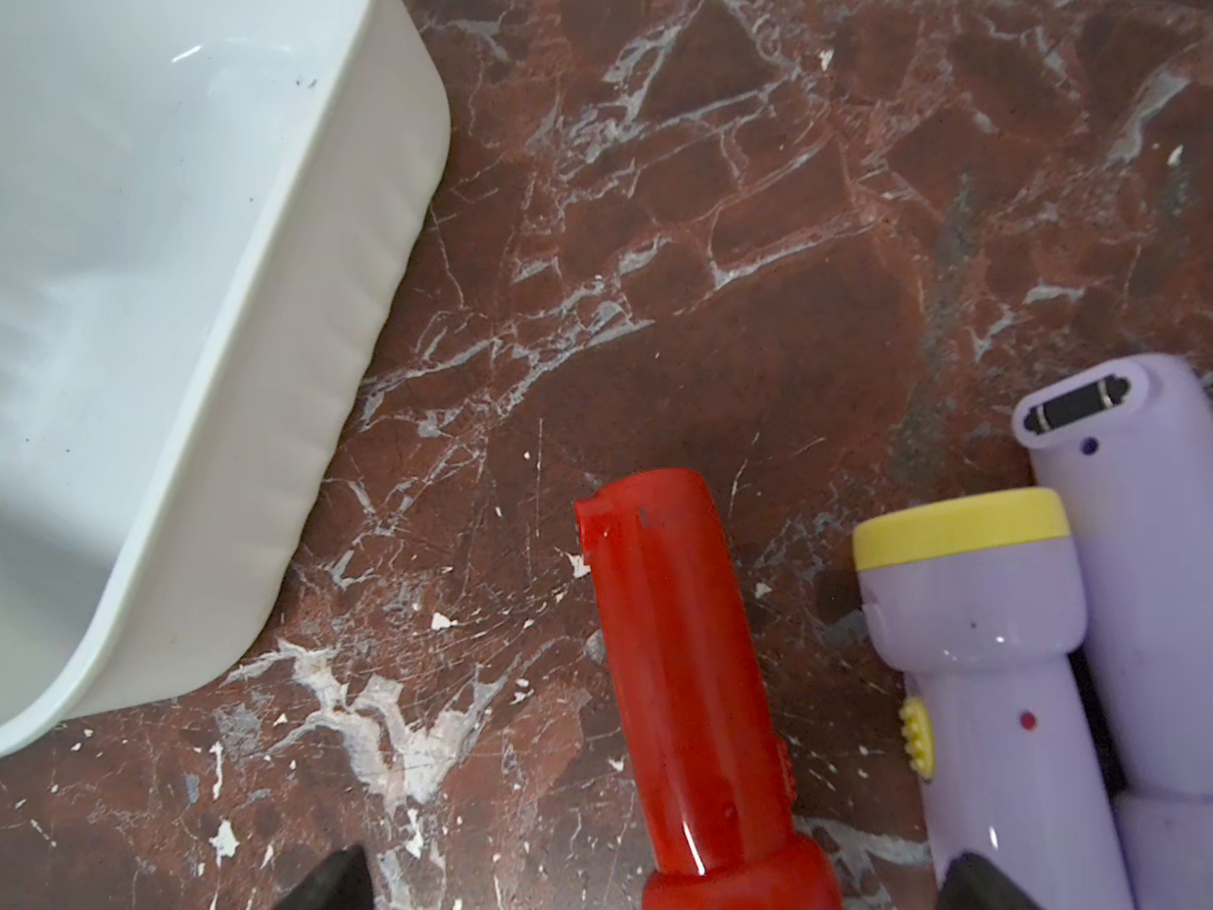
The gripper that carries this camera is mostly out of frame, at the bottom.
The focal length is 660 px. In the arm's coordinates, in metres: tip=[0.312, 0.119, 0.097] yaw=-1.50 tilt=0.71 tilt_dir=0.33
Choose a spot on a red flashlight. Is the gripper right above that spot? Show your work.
Red flashlight: pixel (695, 726)
Spot straight below the gripper: (704, 801)
Offset right in the picture ≈ -0.002 m
Offset up in the picture ≈ 0.015 m
Picture right, in the arm's axes = (cos(yaw), sin(yaw)) = (cos(-1.50), sin(-1.50)) = (0.071, -0.997)
Picture up, in the arm's axes = (-sin(yaw), cos(yaw)) = (0.997, 0.071)
Move = offset right * picture right + offset up * picture up = -0.002 * (0.071, -0.997) + 0.015 * (0.997, 0.071) = (0.015, 0.003) m
Goal = tip + move = (0.312, 0.119) + (0.015, 0.003) = (0.327, 0.122) m
Length of the move = sqrt(0.015^2 + 0.003^2) = 0.015 m
Lined up (within 0.02 m)? 0.015 < 0.02, so yes
